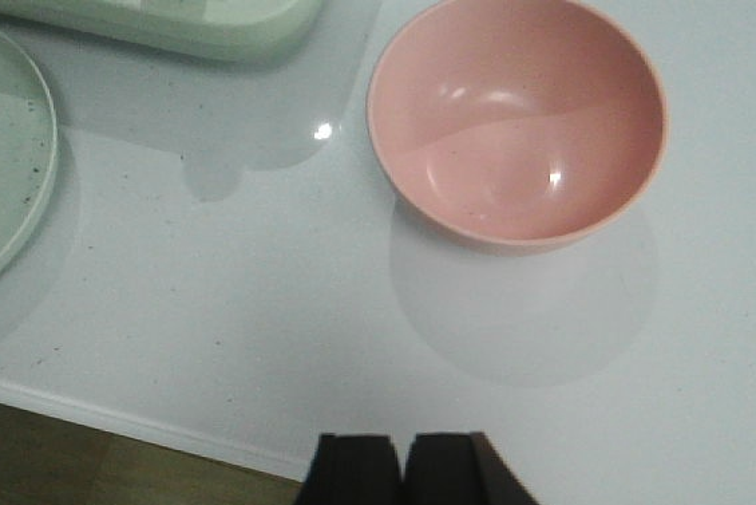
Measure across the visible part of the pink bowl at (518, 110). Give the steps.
Real size ≈ 13.1 cm
Edge pixels: (369, 125), (664, 125)
Apparent size = 664 - 369 = 295 px
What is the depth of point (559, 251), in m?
0.34
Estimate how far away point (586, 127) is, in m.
0.34
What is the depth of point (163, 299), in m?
0.33
